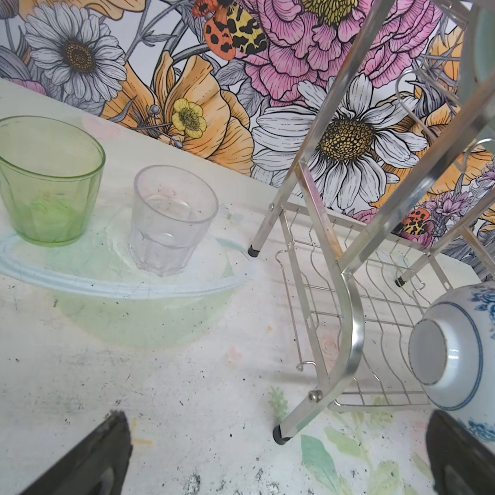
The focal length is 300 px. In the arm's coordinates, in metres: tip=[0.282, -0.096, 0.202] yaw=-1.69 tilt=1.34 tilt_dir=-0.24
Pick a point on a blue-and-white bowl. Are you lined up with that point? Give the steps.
Blue-and-white bowl: at (489, 353)
Going straight down, the gripper lands: below the picture
Error right in the picture ≈ 0.157 m
Error up in the picture ≈ 0.071 m
Picture right, in the arm's axes = (cos(yaw), sin(yaw)) = (cos(-1.69), sin(-1.69)) = (-0.119, -0.993)
Picture up, in the arm's axes = (-sin(yaw), cos(yaw)) = (0.993, -0.119)
Move = error right × picture right + error up × picture up = 0.157 × (-0.119, -0.993) + 0.071 × (0.993, -0.119) = (0.052, -0.164) m
New position = tip + move = (0.282, -0.096) + (0.052, -0.164) = (0.334, -0.260) m
Distance to move = √(0.052² + (-0.164)²) = 0.172 m
Lined up (within 0.02 m)? 0.172 ≥ 0.02, so no
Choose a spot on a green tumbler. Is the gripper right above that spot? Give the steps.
Green tumbler: at (47, 157)
Going straight down, the gripper lands: below the picture
Error right in the picture ≈ -0.188 m
Error up in the picture ≈ 0.248 m
Picture right, in the arm's axes = (cos(yaw), sin(yaw)) = (cos(-1.69), sin(-1.69)) = (-0.119, -0.993)
Picture up, in the arm's axes = (-sin(yaw), cos(yaw)) = (0.993, -0.119)
Move = error right × picture right + error up × picture up = -0.188 × (-0.119, -0.993) + 0.248 × (0.993, -0.119) = (0.269, 0.157) m
New position = tip + move = (0.282, -0.096) + (0.269, 0.157) = (0.551, 0.061) m
Distance to move = √(0.269² + 0.157²) = 0.311 m
Lined up (within 0.02 m)? 0.311 ≥ 0.02, so no
